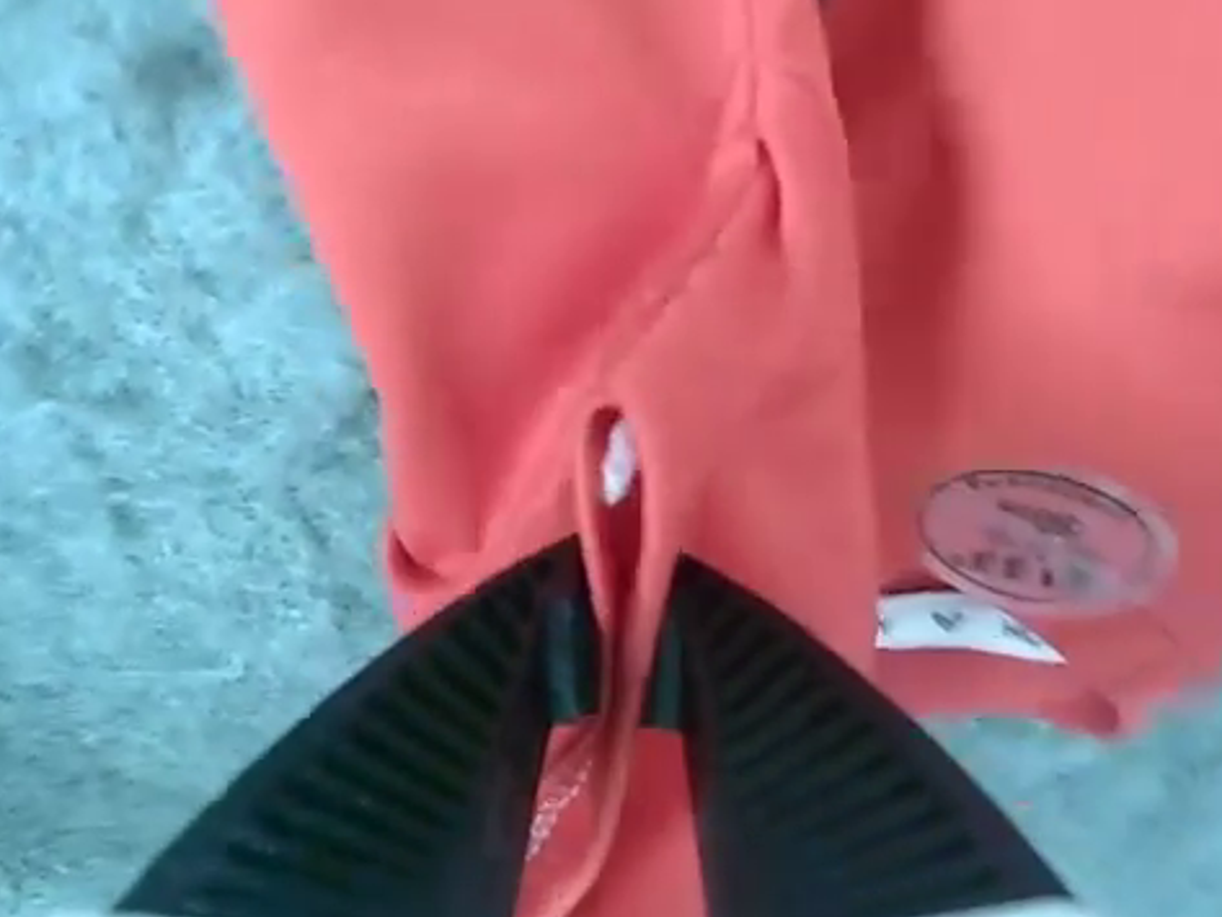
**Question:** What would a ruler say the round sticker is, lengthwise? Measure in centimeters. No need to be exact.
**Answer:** 4 cm.

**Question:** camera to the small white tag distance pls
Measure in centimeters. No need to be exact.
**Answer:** 19 cm.

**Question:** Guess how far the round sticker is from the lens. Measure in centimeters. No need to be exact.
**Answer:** 18 cm.

